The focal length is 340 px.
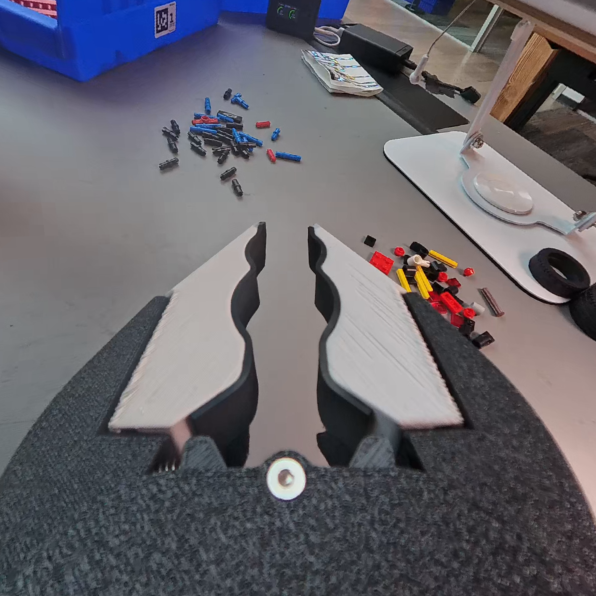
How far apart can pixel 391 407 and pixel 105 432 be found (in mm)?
54

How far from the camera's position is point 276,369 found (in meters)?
0.193

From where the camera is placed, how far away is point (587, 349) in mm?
261

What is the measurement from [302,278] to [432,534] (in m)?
0.188

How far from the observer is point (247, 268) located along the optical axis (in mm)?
104

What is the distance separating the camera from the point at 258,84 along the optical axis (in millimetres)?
371

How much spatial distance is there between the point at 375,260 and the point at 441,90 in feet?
1.359

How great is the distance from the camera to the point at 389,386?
0.073m

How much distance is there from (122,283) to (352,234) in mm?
169

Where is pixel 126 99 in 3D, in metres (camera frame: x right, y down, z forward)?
(-0.161, -0.187, 0.294)

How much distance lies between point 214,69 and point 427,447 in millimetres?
438

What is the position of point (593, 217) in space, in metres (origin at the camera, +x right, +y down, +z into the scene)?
(0.270, -0.075, 0.310)

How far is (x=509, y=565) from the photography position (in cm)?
4.8

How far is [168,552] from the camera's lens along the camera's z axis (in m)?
0.048

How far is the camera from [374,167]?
0.330 m

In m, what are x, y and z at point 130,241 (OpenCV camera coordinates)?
(-0.108, -0.037, 0.213)

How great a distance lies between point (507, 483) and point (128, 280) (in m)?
0.198

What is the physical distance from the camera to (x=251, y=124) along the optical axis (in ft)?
1.054
